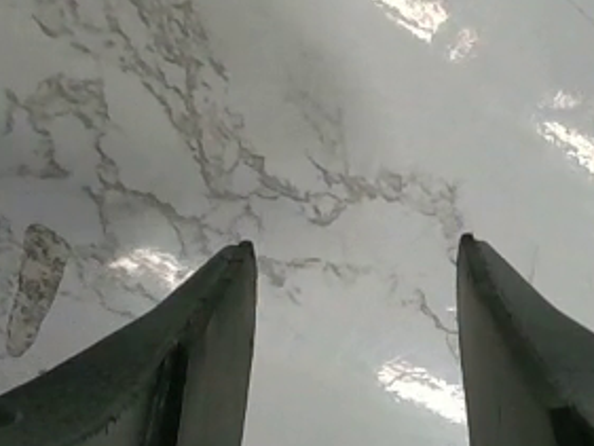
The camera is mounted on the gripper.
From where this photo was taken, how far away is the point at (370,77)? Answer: 175 mm
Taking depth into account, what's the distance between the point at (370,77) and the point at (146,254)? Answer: 59 mm
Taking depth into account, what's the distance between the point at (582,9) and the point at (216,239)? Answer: 102 mm
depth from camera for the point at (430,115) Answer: 184 mm
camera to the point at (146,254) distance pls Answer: 169 mm
